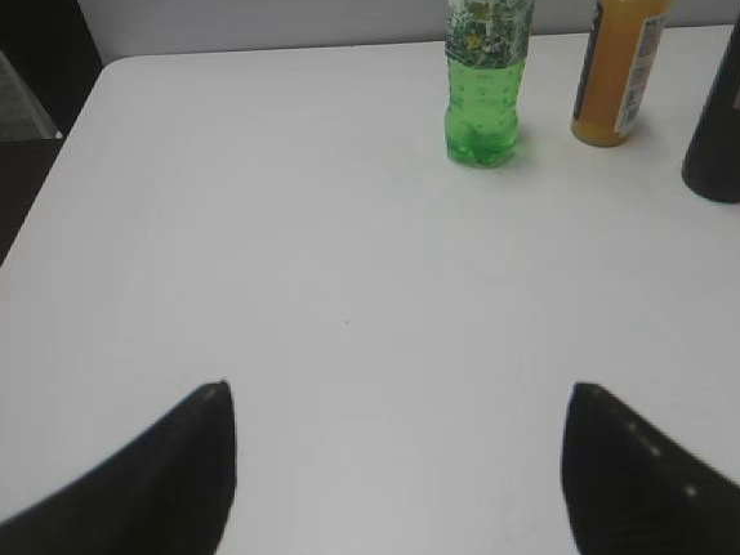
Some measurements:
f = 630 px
Q: Find an orange juice bottle. Give the pixel, then the depth in cm.
A: <624, 59>, 47.3cm
Q: Find the distance between pixel <128, 256> and the camera. I need it in cm.
A: 49.2
Q: Locate the green plastic bottle with one point.
A: <487, 68>
Q: Measure the straight-line distance from pixel <459, 335> to pixel <498, 148>. I need it in cm.
A: 18.7
